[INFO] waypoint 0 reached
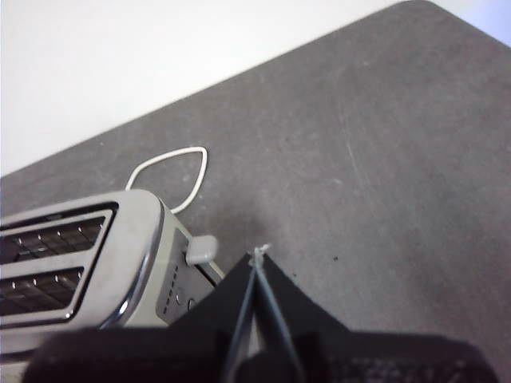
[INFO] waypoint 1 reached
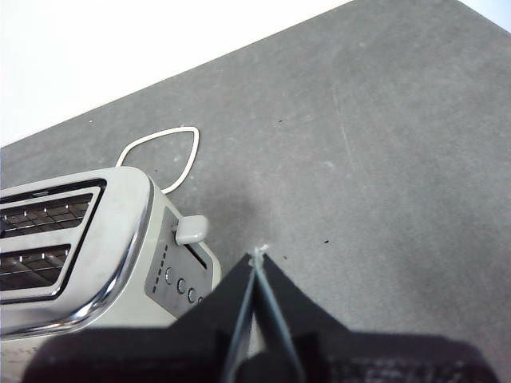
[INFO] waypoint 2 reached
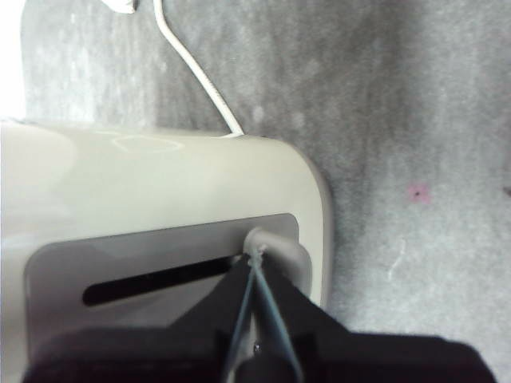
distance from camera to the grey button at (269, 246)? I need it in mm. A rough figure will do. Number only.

136

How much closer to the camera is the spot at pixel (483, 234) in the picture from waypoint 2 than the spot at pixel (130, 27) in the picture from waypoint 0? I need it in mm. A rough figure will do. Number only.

536

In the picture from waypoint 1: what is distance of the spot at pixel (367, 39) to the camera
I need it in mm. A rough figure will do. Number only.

647

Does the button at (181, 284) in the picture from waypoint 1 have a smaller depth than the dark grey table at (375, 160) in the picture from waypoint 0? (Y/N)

Y

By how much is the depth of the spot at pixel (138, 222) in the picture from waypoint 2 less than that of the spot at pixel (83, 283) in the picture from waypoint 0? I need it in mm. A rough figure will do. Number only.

164

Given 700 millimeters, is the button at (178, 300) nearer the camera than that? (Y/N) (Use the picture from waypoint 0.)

Y

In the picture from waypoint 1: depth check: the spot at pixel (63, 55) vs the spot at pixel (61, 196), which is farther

spot at pixel (63, 55)

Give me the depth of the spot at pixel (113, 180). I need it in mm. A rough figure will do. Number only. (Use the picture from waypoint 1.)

321

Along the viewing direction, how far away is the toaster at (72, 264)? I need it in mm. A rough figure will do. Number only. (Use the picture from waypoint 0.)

297

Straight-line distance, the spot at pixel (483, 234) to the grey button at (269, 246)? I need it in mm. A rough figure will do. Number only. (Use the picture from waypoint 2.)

91

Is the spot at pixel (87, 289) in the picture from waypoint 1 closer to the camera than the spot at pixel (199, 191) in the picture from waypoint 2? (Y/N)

N

